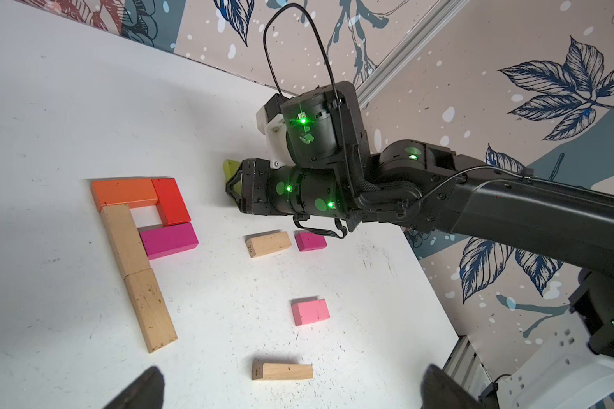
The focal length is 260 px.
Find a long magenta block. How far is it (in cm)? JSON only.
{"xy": [309, 242], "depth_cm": 45.6}
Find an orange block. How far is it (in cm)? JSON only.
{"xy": [133, 192], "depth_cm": 30.1}
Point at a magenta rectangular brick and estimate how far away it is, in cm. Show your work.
Position in the image: (166, 240)
Opposite edges: (144, 246), (194, 232)
Apparent size = sqrt((194 - 144)^2 + (246 - 232)^2) = 52 px
Physical size: about 5.7 cm
Distance = focal length * physical size / apparent size = 260 * 5.7 / 52 = 28.5 cm
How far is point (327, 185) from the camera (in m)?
0.272
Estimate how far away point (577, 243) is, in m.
0.214
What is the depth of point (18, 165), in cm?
25.8
